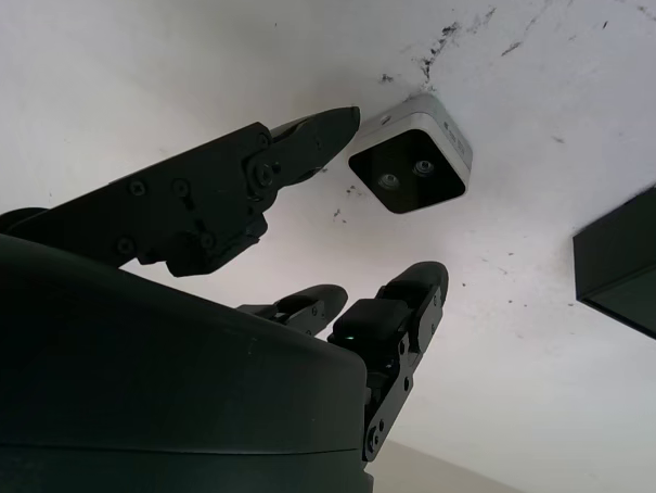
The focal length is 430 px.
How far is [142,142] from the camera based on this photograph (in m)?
0.245

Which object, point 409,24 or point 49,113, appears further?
point 49,113

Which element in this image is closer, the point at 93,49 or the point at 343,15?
the point at 343,15

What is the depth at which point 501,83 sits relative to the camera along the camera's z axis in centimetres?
15.5

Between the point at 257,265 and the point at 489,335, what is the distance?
17.6 centimetres

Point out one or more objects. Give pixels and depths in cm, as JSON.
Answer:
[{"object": "box", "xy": [628, 260], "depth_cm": 16.3}]

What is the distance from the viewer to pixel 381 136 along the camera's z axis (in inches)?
6.67

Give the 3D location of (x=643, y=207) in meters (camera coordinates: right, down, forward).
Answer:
(0.126, -0.015, 0.167)

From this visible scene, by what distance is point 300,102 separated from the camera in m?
0.189

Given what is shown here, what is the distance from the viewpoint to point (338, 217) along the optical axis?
247mm

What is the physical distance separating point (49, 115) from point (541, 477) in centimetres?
67.1

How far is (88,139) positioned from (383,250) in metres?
0.191

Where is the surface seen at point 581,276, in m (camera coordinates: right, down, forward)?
(0.109, 0.013, 0.181)

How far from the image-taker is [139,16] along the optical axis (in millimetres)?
179

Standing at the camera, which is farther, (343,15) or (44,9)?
(44,9)

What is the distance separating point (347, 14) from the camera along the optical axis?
152mm

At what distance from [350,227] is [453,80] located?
4.35 inches

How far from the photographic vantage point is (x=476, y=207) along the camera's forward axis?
20.8 cm
